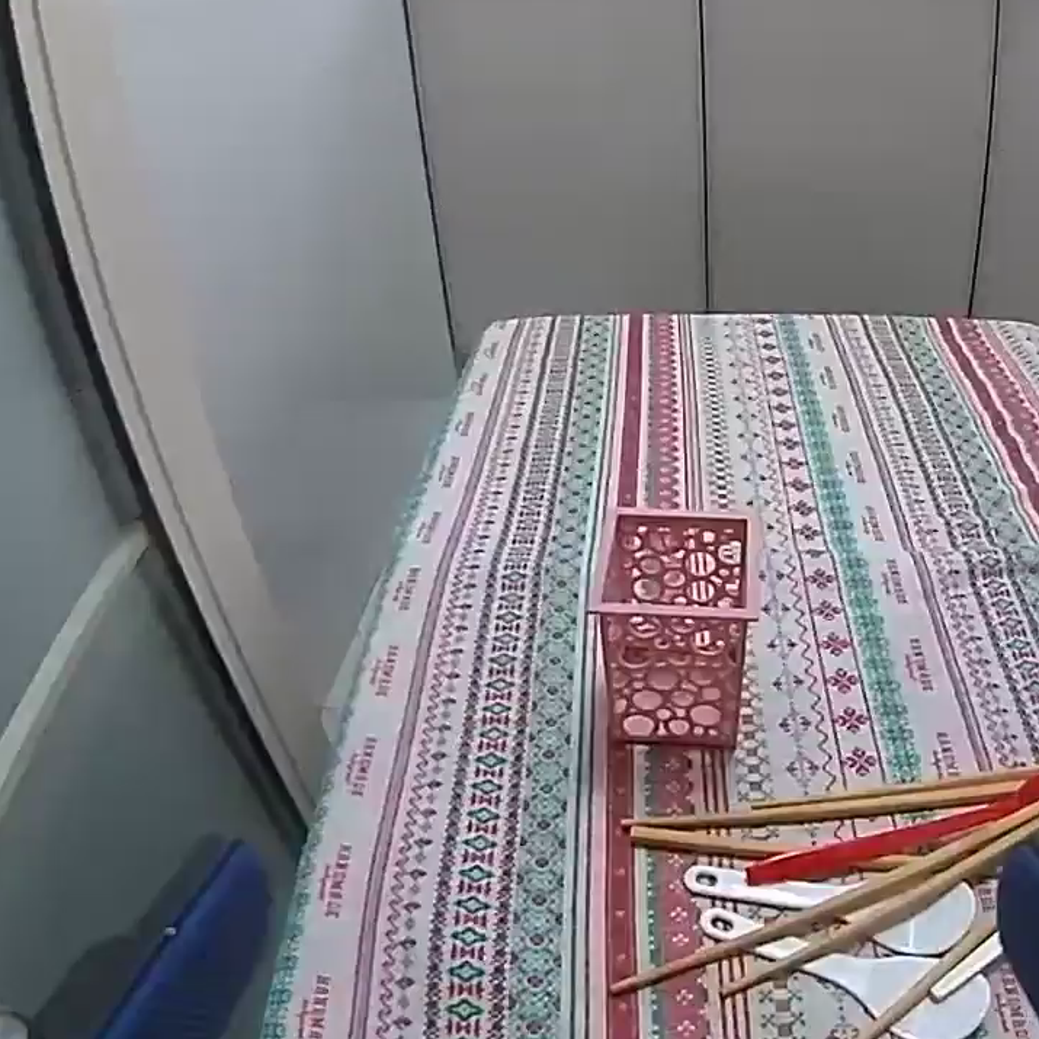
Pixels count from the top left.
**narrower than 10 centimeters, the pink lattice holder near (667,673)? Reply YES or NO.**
YES

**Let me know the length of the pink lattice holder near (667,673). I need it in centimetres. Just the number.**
10.9

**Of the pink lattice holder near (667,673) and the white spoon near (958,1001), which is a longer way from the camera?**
pink lattice holder

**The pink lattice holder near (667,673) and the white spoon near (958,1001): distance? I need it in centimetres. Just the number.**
19.2

